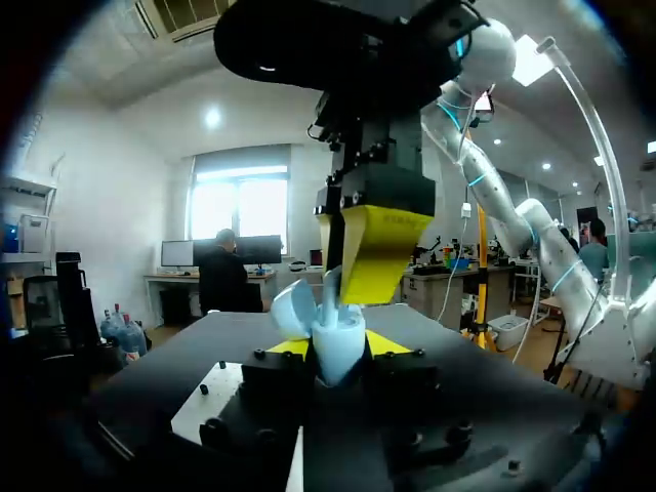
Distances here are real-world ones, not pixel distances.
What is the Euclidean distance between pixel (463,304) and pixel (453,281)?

Around 0.23 m.

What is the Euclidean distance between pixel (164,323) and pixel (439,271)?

Around 3.23 m.

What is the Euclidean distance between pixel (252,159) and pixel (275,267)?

Around 1.54 m.

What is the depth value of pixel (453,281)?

Around 1.56 m.

